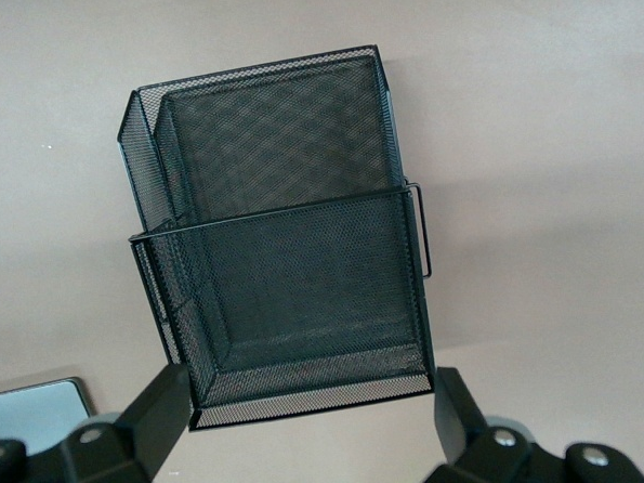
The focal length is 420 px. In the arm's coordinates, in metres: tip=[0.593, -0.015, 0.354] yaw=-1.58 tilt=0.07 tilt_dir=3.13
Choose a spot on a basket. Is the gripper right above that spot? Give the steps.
Basket: pixel (277, 250)
Going straight down, the gripper lands at: (331, 218)
Offset right in the image ≈ -0.068 m
Offset up in the image ≈ -0.039 m
Image right, in the arm's axes = (cos(yaw), sin(yaw)) = (cos(-1.58), sin(-1.58)) = (-0.009, -1.000)
Image up, in the arm's axes = (-sin(yaw), cos(yaw)) = (1.000, -0.009)
Move = offset right × image right + offset up × image up = -0.068 × (-0.009, -1.000) + (-0.039) × (1.000, -0.009) = (-0.038, 0.068) m
Goal = tip + move = (0.593, -0.015) + (-0.038, 0.068) = (0.555, 0.053) m
Length of the move = √((-0.038)² + 0.068²) = 0.078 m
Lined up (within 0.02 m)? 0.078 ≥ 0.02, so no
